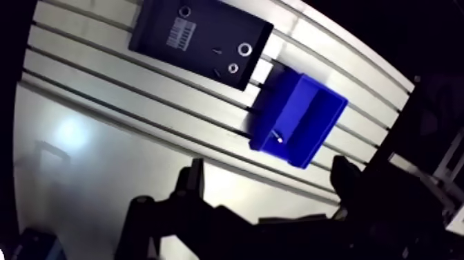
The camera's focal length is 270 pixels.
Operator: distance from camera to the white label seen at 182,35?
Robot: 0.420 m
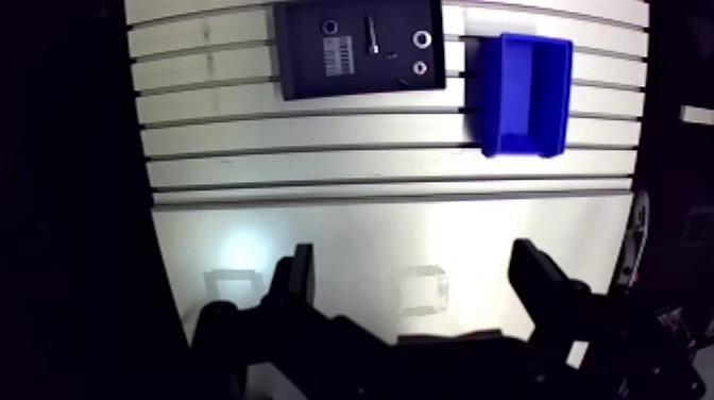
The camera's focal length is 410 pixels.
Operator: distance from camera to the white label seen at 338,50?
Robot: 0.500 m
